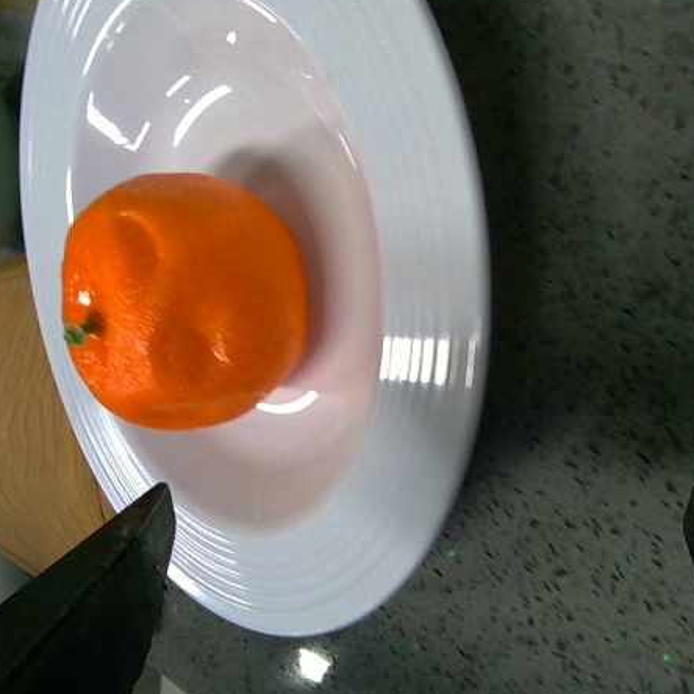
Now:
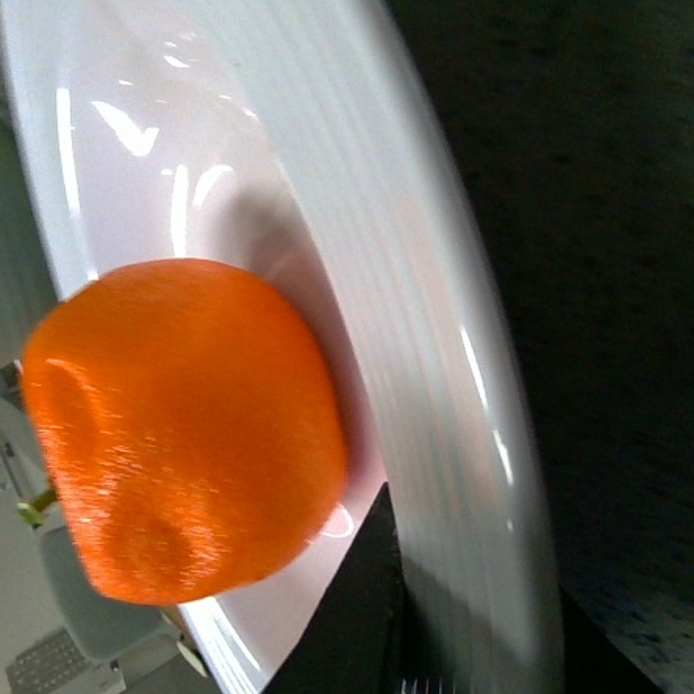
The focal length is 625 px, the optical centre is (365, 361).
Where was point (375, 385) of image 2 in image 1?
[387, 212]
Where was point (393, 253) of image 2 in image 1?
[418, 127]
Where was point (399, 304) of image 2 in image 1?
[415, 155]
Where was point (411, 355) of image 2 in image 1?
[416, 185]
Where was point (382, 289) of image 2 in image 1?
[406, 149]
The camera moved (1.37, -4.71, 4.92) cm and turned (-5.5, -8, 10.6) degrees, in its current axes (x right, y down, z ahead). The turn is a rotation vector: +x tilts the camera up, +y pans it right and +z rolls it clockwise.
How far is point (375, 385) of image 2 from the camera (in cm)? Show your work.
Same point in image 1: (387, 212)
Lens distortion: small
Without the rotation = (387, 212) rotated by (5.5, 8, -10.6) degrees = (442, 135)
Parallax in y = 135 - 385 = -250 px
Pixels from centre = 135 - 361 = -226 px
Depth = (focal length * move down - pixels from centre * move ahead) / parallax = (625 * (-4.71) - (-226) * 4.92) / (-250) = (-2943.75 - (-1111.92)) / (-250) = -1831.83 / (-250) = 7.3 cm
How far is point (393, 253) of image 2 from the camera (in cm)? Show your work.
Same point in image 1: (418, 127)
Lens distortion: small
Without the rotation = (418, 127) rotated by (5.5, 8, -10.6) degrees = (458, 37)
Parallax in y = 37 - 253 = -216 px
Pixels from centre = 37 - 361 = -324 px
Depth = (focal length * move down - pixels from centre * move ahead) / parallax = (625 * (-4.71) - (-324) * 4.92) / (-216) = (-2943.75 - (-1594.08)) / (-216) = -1349.67 / (-216) = 6.2 cm
